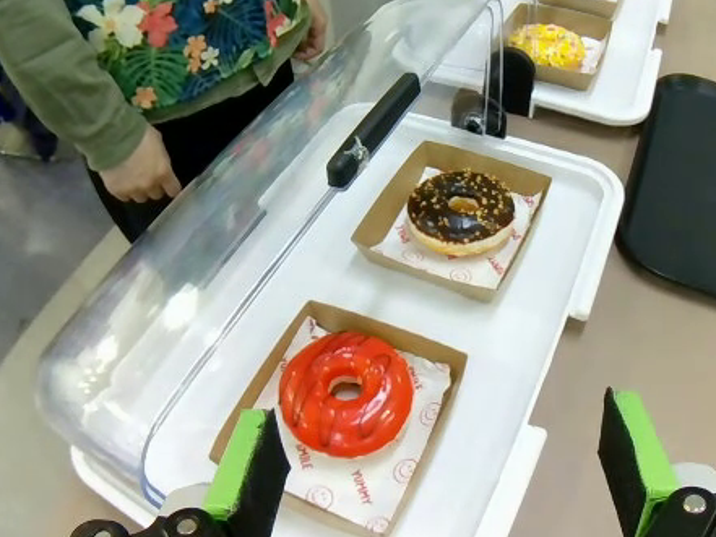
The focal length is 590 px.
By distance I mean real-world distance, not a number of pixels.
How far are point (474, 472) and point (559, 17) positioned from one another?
62.3cm

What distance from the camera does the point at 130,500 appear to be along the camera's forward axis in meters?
0.367

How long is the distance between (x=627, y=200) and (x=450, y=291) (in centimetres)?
20.1

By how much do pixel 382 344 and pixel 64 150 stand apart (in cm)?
225.6

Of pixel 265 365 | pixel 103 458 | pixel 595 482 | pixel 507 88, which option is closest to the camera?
pixel 103 458

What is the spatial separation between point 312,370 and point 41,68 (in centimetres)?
40.7

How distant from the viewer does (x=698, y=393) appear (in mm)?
391

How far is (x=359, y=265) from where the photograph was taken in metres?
0.500

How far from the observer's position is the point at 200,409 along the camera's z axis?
1.396ft

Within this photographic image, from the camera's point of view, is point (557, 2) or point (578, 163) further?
point (557, 2)

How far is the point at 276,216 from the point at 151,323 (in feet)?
0.255

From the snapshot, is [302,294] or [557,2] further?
[557,2]

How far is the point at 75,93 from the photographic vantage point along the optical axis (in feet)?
1.750

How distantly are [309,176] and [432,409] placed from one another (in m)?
0.200

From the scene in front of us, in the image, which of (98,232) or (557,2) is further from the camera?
(98,232)

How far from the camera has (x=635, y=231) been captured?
1.632 feet

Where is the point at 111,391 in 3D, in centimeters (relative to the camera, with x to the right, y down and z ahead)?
(-11.3, 5.7, 25.0)

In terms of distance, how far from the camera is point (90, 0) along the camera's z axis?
1.805 feet

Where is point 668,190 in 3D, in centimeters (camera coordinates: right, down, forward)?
(30.8, -7.5, 52.6)

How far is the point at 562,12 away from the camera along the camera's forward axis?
720 mm

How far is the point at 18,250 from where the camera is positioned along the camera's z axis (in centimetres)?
189.3

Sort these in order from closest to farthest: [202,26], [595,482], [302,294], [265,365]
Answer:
1. [595,482]
2. [265,365]
3. [302,294]
4. [202,26]

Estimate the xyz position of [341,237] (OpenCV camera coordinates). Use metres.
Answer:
(-0.015, -0.027, 0.522)
